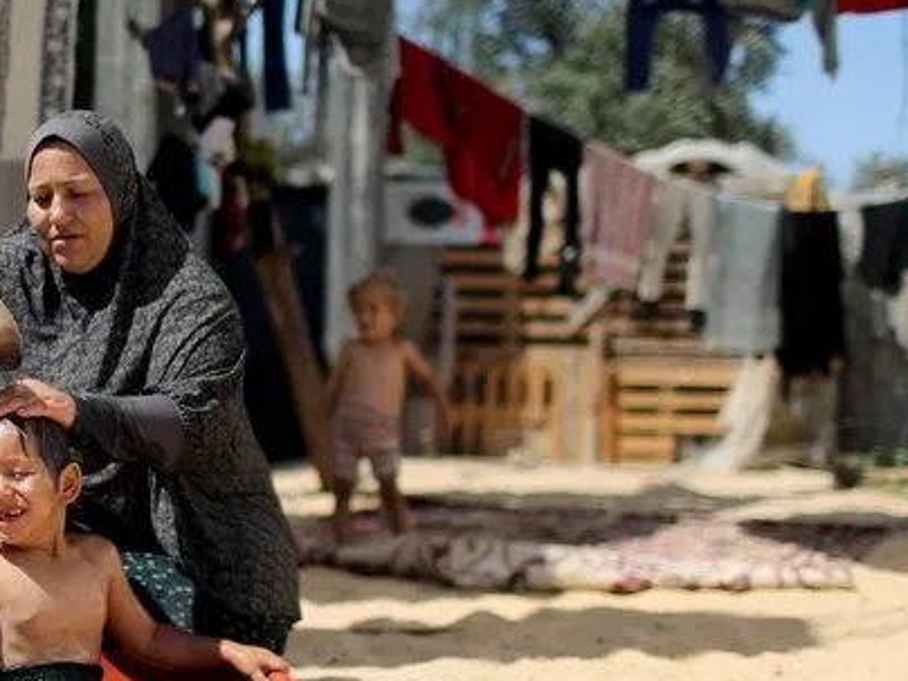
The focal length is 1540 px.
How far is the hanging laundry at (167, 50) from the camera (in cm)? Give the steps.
Endpoints: (164, 15), (183, 92)
Actual size ~ 33.3 cm
Apparent size = sqrt((183 - 164)**2 + (92 - 15)**2) = 79 px
Distance from the camera = focal length * actual size / apparent size = 1540 * 33.3 / 79 = 649.1 cm
